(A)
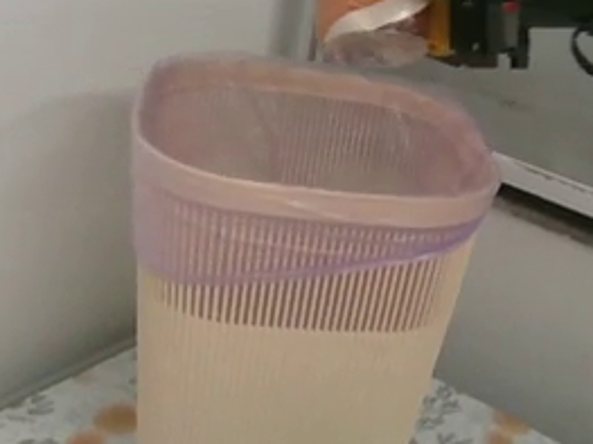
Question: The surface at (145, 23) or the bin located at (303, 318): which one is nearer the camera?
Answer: The bin located at (303, 318)

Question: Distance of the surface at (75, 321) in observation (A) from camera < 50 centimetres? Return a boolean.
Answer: False

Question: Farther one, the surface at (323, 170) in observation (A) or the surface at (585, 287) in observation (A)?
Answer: The surface at (585, 287) in observation (A)

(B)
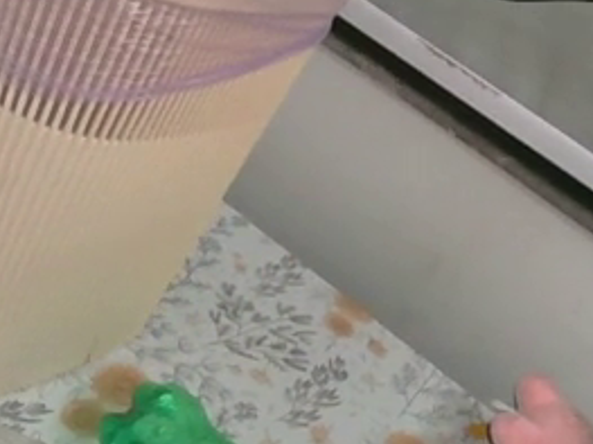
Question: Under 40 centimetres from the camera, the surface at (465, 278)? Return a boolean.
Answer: False

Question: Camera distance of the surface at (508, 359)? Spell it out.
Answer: Ninety centimetres

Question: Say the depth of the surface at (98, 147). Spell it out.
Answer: Forty-five centimetres

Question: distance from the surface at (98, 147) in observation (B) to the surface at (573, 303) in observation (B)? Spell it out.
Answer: Fifty-five centimetres

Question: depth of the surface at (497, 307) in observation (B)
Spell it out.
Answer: Eighty-nine centimetres

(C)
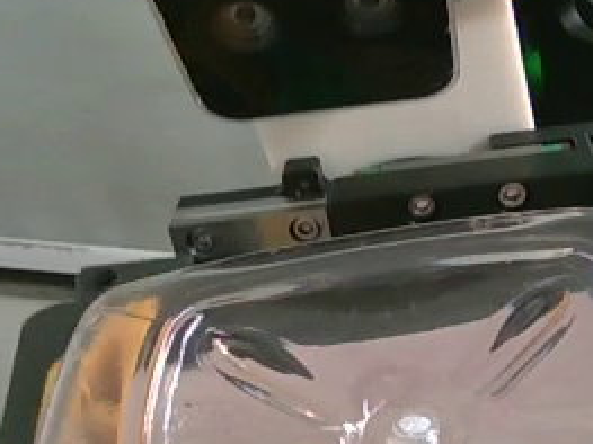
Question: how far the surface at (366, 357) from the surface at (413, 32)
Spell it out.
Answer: Seven centimetres

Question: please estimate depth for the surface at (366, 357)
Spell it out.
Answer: Eight centimetres

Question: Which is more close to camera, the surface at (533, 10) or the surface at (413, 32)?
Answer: The surface at (413, 32)

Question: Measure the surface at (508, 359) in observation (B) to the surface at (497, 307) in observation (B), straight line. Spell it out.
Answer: Six centimetres

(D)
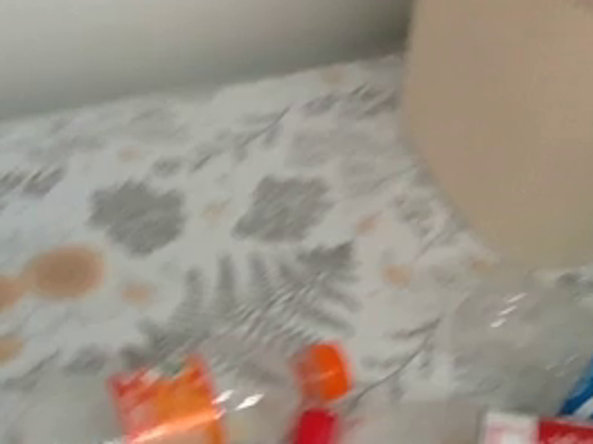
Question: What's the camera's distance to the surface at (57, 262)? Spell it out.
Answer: Fifty-three centimetres

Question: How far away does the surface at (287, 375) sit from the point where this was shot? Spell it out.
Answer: Forty-eight centimetres

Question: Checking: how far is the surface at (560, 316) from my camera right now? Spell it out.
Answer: Fifty-four centimetres

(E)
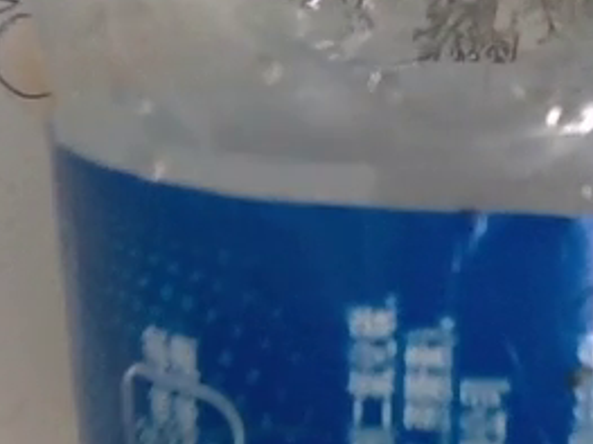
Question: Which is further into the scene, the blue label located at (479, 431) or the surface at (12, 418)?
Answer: The surface at (12, 418)

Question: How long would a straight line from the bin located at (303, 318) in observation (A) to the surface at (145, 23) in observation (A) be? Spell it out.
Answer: Thirty-seven centimetres

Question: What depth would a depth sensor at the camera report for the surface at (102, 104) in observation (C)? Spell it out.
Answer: Seventy-nine centimetres

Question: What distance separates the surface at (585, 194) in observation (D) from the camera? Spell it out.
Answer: Fifty-two centimetres

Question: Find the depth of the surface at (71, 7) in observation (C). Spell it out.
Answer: Seventy-six centimetres

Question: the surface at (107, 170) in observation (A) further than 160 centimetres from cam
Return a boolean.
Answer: False

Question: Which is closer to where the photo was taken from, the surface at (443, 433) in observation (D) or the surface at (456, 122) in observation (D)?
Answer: The surface at (443, 433) in observation (D)

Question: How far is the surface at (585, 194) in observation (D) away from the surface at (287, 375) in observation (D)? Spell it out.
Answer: Twenty-one centimetres

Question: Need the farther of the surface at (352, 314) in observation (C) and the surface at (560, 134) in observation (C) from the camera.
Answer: The surface at (560, 134) in observation (C)

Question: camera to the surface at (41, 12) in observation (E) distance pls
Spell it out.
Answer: Nine centimetres

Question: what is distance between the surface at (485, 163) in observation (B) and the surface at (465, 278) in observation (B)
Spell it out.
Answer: Twelve centimetres

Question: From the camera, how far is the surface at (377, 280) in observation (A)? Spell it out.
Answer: Fifty-six centimetres

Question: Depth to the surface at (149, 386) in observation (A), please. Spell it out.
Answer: Sixty-three centimetres

